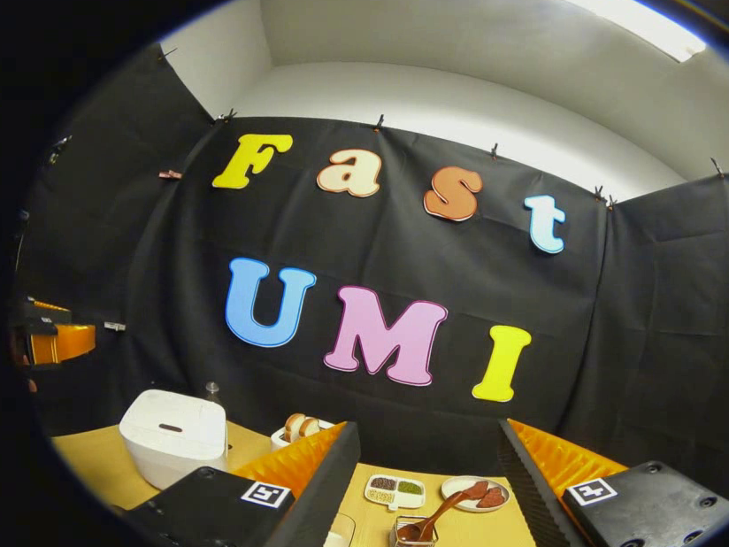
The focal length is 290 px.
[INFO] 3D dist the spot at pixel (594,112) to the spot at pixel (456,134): 142cm
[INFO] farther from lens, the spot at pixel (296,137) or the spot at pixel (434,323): The spot at pixel (296,137)
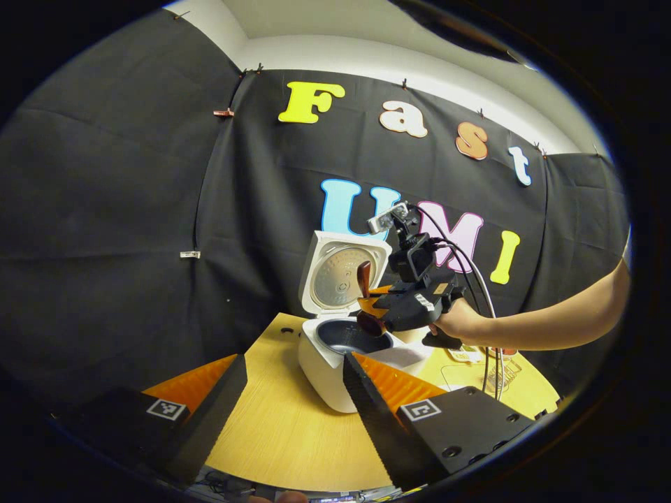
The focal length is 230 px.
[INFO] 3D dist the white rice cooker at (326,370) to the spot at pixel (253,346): 31cm
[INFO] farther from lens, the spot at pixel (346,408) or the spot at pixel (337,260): The spot at pixel (337,260)
